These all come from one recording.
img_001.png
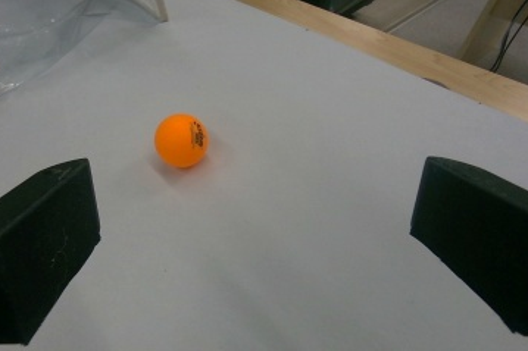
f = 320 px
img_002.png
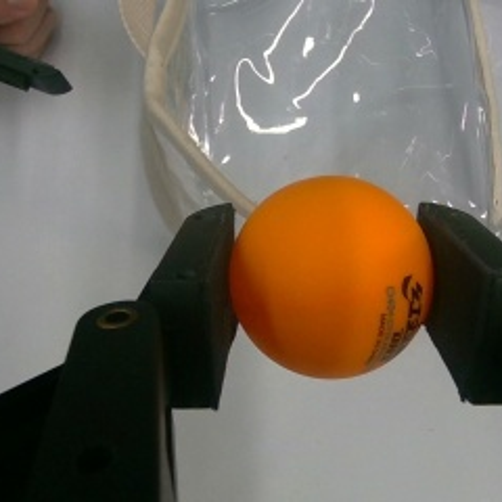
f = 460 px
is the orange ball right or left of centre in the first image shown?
left
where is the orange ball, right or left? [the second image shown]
right
